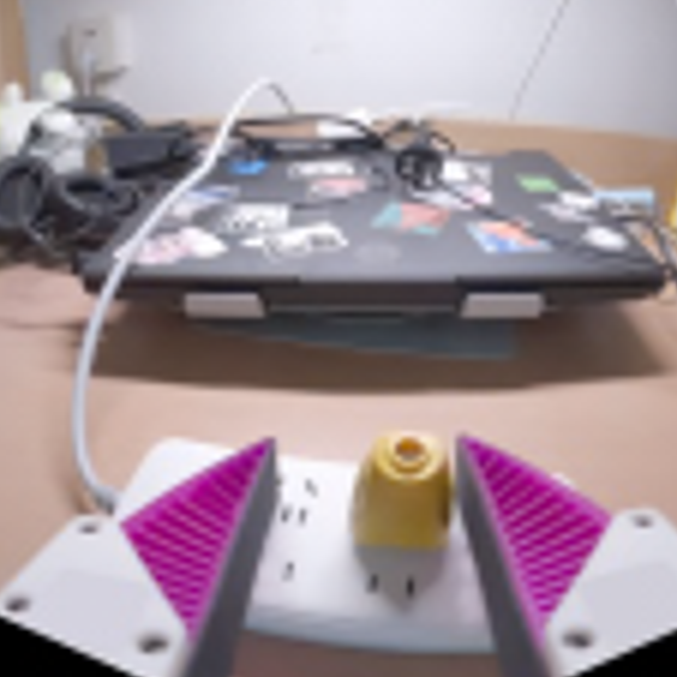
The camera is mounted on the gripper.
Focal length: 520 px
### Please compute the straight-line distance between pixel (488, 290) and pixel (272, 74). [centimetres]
53 cm.

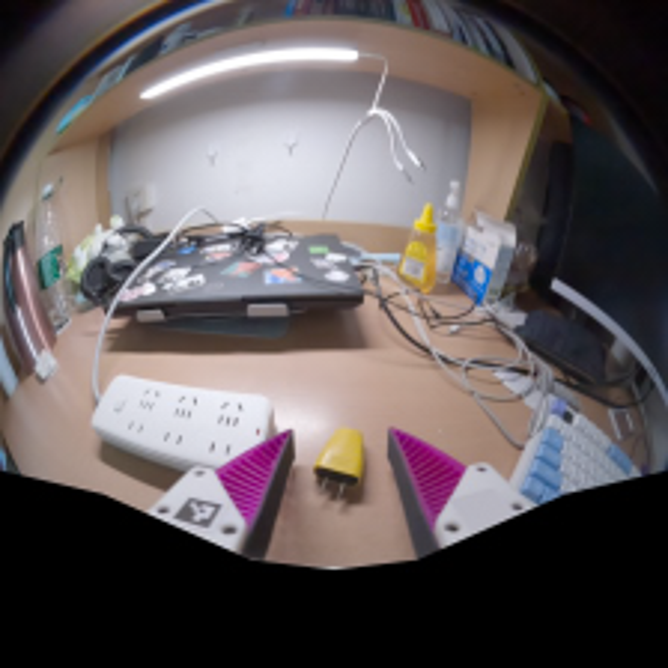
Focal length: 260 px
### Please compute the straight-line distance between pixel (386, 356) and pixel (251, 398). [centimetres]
16 cm.

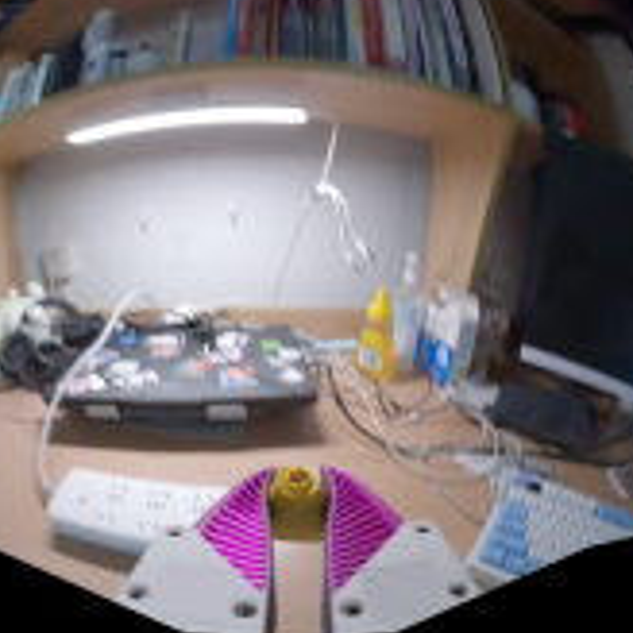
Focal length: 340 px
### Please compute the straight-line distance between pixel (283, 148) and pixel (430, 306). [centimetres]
48 cm.

